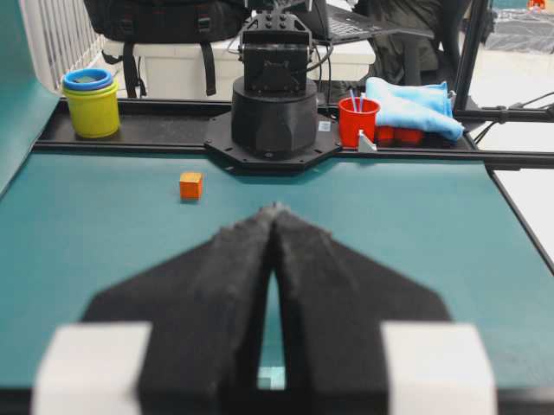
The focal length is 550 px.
Depth-wise, the spot at pixel (x=543, y=348) or the spot at pixel (x=541, y=115): which comes first? Reply in plain English. The spot at pixel (x=543, y=348), it seems.
Between the spot at pixel (x=87, y=180) and the spot at pixel (x=217, y=50), what's closest to the camera? Reply in plain English. The nearer one is the spot at pixel (x=87, y=180).
If you measured straight from the spot at pixel (x=541, y=115) to the spot at pixel (x=531, y=195) with a ruler, what would you get? Reply in plain English. About 25.1 cm.
